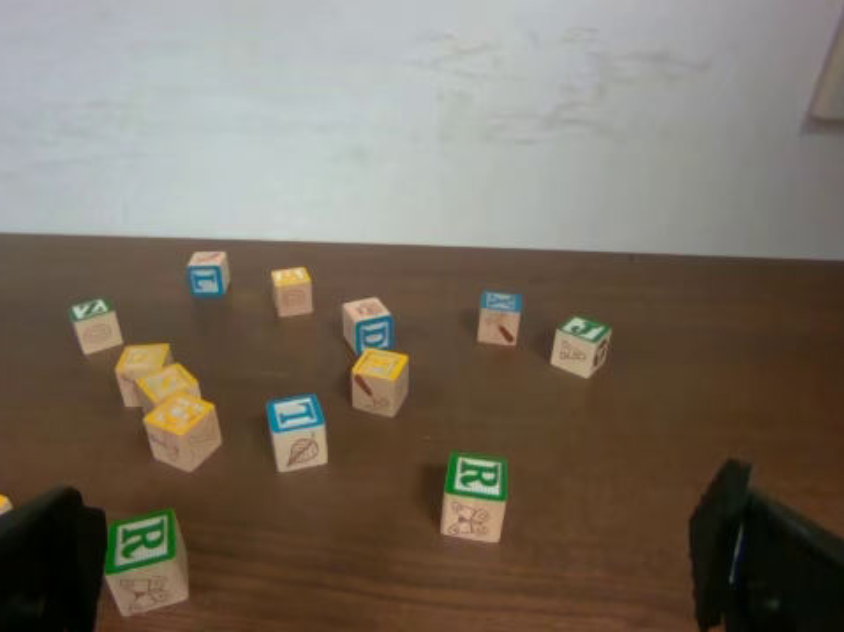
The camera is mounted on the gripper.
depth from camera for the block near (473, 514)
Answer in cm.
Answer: 28.5
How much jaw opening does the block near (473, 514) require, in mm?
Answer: 30
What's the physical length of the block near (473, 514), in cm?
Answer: 4.2
